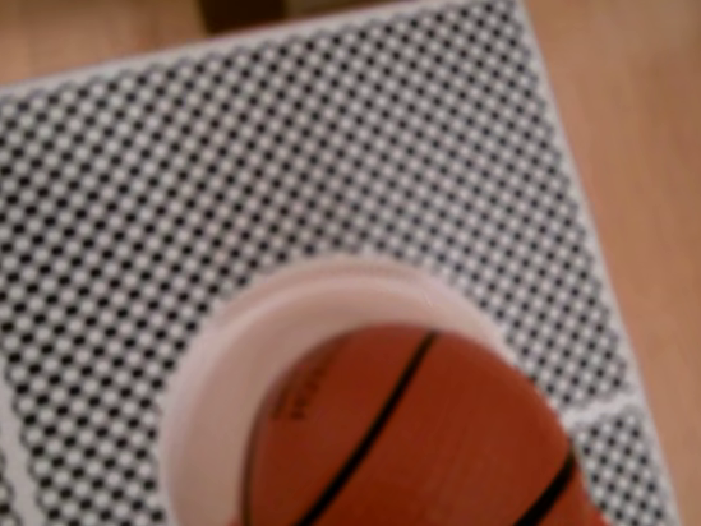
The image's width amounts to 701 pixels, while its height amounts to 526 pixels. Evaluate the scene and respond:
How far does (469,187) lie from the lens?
21.5 cm

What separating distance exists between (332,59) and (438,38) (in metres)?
0.053

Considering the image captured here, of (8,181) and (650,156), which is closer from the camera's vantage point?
(8,181)

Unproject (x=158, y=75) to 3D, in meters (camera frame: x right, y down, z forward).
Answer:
(-0.085, -0.083, 0.198)

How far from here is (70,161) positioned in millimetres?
192

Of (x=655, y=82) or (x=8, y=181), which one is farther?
(x=655, y=82)

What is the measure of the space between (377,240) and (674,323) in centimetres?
16.0

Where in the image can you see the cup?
(217,359)

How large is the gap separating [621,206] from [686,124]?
59 mm

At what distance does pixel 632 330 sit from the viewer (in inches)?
8.82

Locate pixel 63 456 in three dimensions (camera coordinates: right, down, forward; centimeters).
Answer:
(-12.2, 8.2, 18.6)

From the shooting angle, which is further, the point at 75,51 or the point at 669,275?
the point at 75,51

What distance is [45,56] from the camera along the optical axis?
1.948ft

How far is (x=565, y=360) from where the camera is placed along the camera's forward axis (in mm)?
218

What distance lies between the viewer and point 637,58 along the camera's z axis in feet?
0.756

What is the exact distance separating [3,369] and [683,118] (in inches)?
13.59

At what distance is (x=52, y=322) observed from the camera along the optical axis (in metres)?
0.188

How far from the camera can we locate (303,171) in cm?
20.5
